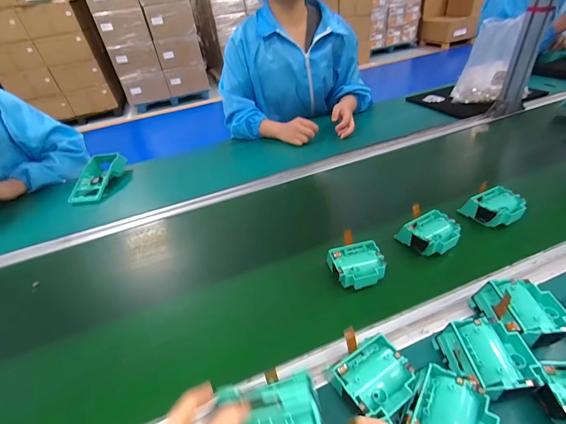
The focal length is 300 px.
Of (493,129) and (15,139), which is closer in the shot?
(15,139)

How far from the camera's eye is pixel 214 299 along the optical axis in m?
0.84

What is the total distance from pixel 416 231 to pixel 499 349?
0.651 feet

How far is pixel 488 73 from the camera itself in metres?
0.89

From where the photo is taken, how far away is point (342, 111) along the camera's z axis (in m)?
0.86

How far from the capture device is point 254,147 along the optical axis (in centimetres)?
92.0

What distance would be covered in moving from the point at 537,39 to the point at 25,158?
1.43 metres

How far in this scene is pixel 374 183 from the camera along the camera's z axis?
82.3cm

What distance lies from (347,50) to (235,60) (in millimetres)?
366

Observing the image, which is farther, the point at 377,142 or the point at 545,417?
the point at 377,142

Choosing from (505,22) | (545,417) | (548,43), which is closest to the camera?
(545,417)

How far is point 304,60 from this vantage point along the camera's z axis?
902 millimetres

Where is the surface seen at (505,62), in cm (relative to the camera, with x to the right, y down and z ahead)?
(63.8, -42.7, 84.5)

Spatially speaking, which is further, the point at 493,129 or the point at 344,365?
the point at 493,129

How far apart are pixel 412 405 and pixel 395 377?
27 mm

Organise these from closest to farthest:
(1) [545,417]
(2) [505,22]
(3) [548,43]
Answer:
1. (1) [545,417]
2. (2) [505,22]
3. (3) [548,43]

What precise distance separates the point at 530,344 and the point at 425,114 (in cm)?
74.5

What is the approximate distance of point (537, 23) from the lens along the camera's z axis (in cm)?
75.1

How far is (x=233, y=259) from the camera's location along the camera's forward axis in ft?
2.80

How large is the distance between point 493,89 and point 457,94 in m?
0.10

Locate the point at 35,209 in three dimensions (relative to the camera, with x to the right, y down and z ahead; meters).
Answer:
(-0.657, -0.008, 0.784)

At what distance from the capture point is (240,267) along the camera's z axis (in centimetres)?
85.8

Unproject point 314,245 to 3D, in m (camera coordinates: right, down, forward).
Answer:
(0.088, 0.096, 0.840)
